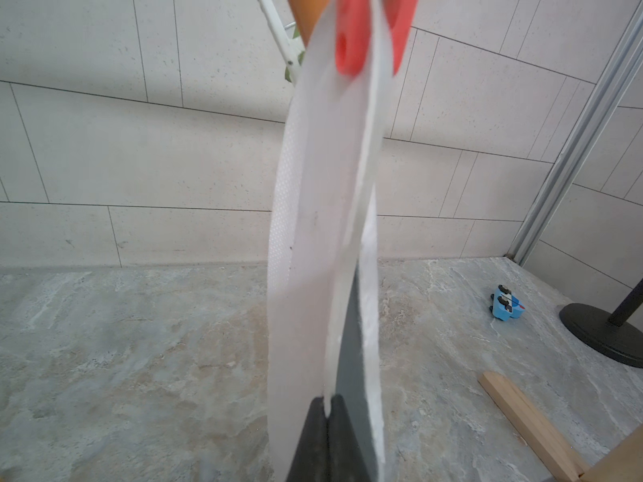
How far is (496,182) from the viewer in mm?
530

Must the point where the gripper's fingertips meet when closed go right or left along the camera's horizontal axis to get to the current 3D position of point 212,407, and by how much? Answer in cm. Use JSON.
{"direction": "left", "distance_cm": 9.6}

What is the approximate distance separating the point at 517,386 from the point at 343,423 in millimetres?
328

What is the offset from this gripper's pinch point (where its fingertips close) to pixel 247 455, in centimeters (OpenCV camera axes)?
(-5.9, 9.9, 10.8)

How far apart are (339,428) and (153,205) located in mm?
391

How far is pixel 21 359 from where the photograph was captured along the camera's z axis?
0.800ft

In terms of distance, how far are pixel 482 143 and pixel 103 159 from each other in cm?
57.4

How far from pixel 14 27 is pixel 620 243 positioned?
88.5 centimetres

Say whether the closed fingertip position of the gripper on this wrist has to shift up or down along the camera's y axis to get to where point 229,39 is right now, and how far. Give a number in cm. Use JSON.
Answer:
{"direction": "up", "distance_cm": 26.9}

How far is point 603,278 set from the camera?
497 millimetres

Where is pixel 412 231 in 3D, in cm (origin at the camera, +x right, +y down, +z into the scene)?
(18.0, -1.5, 52.6)

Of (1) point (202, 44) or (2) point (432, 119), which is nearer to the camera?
(1) point (202, 44)

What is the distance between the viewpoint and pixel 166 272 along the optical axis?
1.224 feet

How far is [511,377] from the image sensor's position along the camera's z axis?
0.303m

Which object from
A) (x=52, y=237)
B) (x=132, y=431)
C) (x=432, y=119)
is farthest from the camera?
(x=432, y=119)

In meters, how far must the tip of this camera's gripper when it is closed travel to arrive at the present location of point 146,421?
0.204

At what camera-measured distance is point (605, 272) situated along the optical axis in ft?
1.623

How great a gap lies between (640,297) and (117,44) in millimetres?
735

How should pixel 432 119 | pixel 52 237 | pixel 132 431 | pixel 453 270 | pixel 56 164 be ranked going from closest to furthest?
pixel 132 431
pixel 56 164
pixel 52 237
pixel 432 119
pixel 453 270

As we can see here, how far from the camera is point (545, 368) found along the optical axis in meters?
0.327

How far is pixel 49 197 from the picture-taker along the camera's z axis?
338 millimetres

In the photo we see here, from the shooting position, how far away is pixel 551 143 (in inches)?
20.67

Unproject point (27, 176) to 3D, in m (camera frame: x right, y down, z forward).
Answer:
(-0.338, -0.070, 0.323)

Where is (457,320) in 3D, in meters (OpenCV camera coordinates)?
(0.197, 0.108, 0.377)

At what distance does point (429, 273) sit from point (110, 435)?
0.451m

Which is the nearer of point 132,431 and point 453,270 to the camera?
point 132,431

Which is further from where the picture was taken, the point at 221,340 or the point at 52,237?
the point at 52,237
